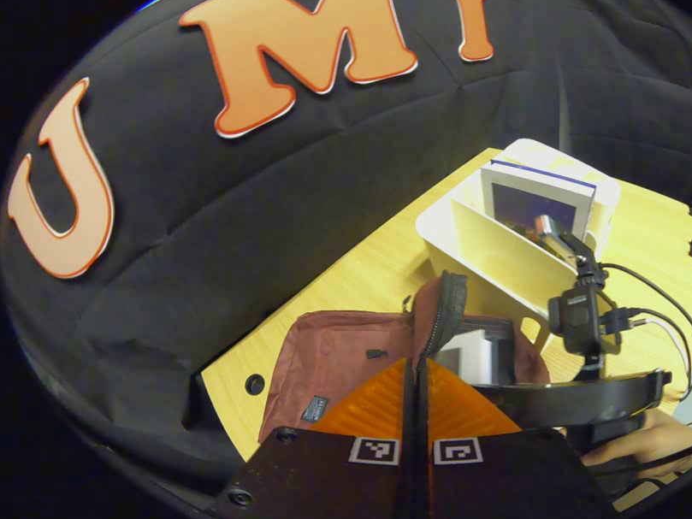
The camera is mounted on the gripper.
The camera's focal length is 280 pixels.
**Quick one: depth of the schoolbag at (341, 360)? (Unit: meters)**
The schoolbag at (341, 360) sits about 0.357 m away.

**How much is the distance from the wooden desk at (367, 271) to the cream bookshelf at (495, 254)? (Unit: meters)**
About 0.281 m, straight-line.

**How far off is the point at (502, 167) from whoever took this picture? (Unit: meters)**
0.295 m or so.

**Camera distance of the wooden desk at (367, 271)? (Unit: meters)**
Roughly 0.577 m from the viewpoint.

